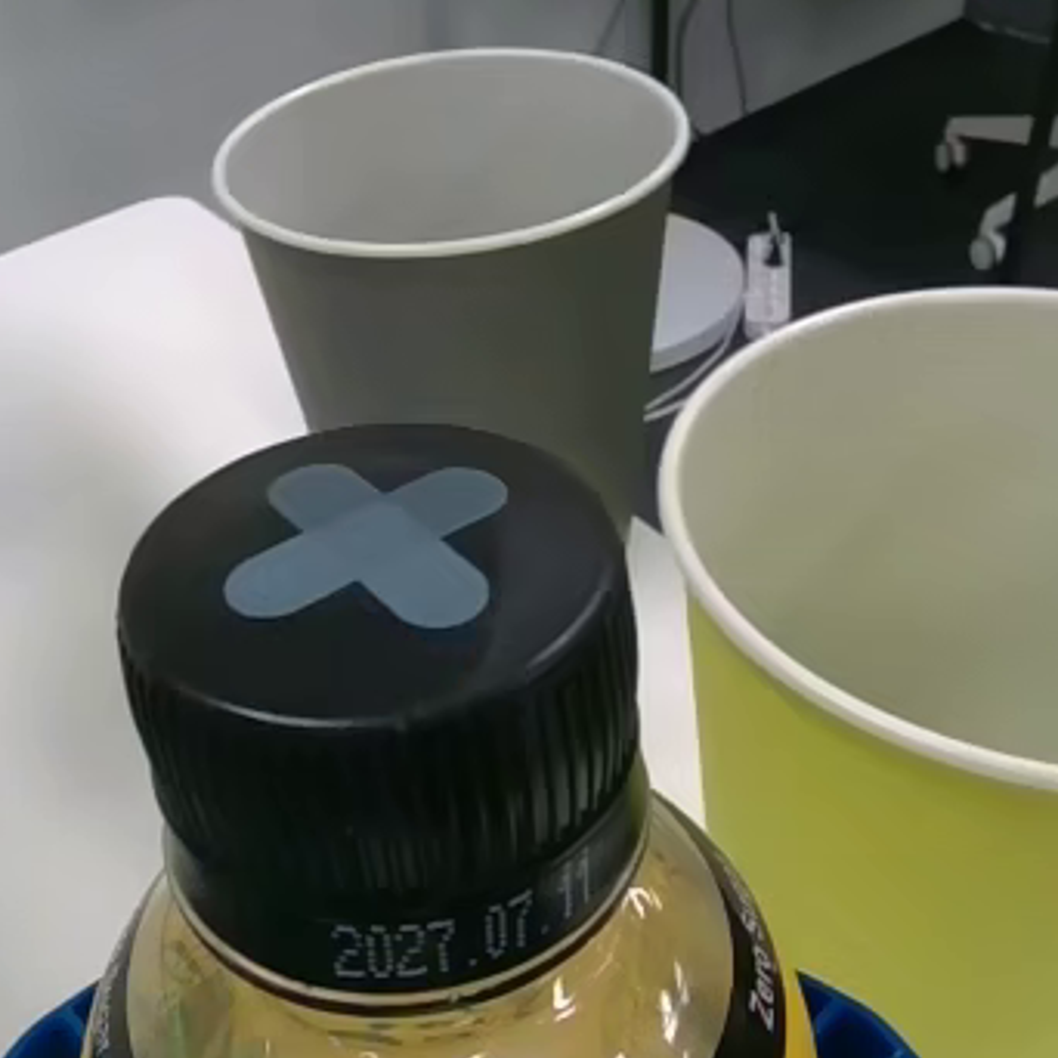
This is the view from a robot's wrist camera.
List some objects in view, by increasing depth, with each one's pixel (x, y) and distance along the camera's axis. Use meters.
gray paper cup: [477, 236]; 0.659 m
white round device: [703, 276]; 2.240 m
white power strip: [768, 255]; 2.314 m

